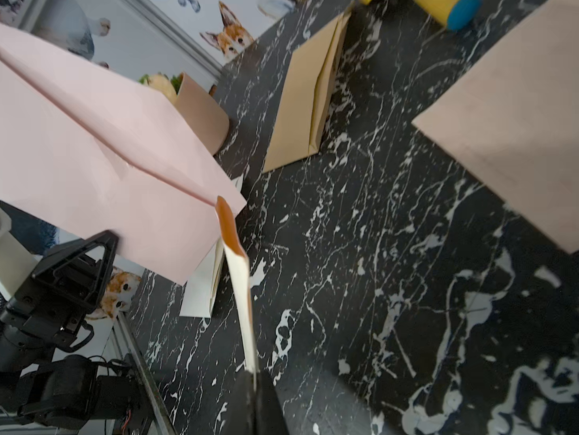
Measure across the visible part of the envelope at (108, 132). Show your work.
Physical size ≈ 14.3 cm
Opposite edges: (63, 228), (133, 81)
Size in pixels = √((133 - 63)² + (228 - 81)²) = 163 px
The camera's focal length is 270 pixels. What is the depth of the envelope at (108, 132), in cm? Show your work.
Distance from the camera = focal length · physical size / size in pixels = 270 · 14.3 / 163 = 23.7 cm
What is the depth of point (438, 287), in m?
0.177
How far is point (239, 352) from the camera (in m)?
0.308
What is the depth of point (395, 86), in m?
0.262
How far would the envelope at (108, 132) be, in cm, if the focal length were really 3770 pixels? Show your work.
Distance from the camera = focal length · physical size / size in pixels = 3770 · 14.3 / 163 = 330.7 cm
